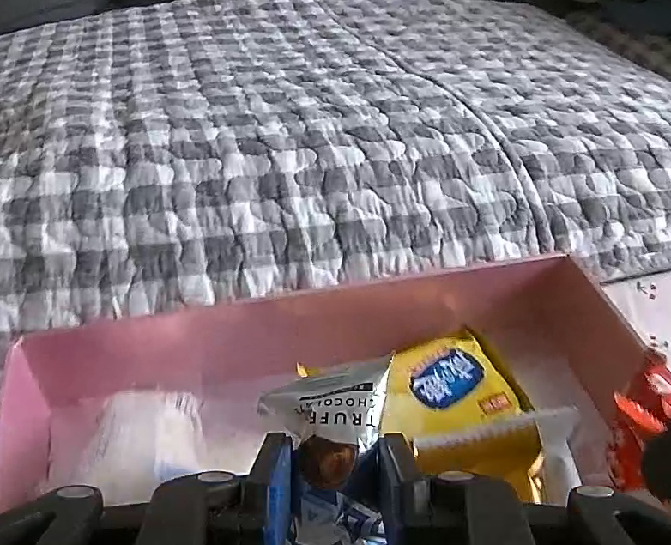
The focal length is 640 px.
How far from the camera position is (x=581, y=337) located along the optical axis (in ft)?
0.886

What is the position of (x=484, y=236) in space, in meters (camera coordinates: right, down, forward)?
(0.073, -0.018, 0.309)

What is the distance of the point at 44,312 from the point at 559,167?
0.279 metres

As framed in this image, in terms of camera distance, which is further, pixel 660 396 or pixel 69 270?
pixel 69 270

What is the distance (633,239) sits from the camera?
332 mm

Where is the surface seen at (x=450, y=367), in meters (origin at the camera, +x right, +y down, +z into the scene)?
(0.046, 0.038, 0.250)

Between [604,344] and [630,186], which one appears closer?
[604,344]

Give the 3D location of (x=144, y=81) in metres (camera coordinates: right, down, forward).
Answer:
(-0.133, -0.134, 0.421)

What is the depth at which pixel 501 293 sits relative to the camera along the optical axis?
0.916 ft

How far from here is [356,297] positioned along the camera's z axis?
262 millimetres

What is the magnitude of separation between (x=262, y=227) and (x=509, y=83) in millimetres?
254

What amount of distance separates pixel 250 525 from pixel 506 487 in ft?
0.135

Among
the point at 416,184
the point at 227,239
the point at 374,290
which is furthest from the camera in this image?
the point at 416,184

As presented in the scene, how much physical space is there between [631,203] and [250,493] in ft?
1.036

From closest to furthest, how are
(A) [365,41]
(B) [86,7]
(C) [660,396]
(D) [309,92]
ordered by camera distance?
(C) [660,396], (D) [309,92], (A) [365,41], (B) [86,7]

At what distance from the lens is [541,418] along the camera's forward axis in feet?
0.693

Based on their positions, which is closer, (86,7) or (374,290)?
(374,290)

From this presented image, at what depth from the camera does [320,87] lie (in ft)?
1.317

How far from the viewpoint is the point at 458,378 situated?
24.6cm

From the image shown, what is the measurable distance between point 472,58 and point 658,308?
0.911ft

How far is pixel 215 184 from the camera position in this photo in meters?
0.303

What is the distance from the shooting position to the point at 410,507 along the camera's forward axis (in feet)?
0.330

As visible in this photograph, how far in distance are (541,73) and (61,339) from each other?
1.356ft
